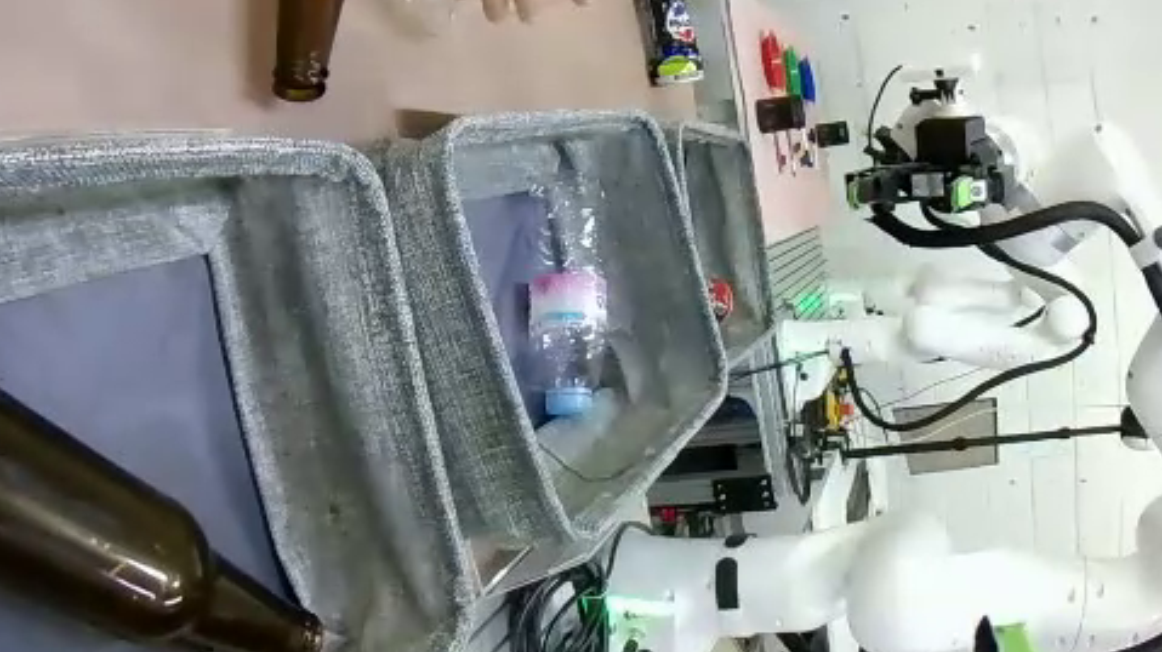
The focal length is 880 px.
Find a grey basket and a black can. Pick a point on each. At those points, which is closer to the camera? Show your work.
Grey basket: pixel (522, 493), depth ≈ 41.8 cm
Black can: pixel (675, 61), depth ≈ 88.5 cm
Depths: 41.8 < 88.5
Answer: grey basket
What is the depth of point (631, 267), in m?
0.67
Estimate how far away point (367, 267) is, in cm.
34.2
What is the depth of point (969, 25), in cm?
287.3
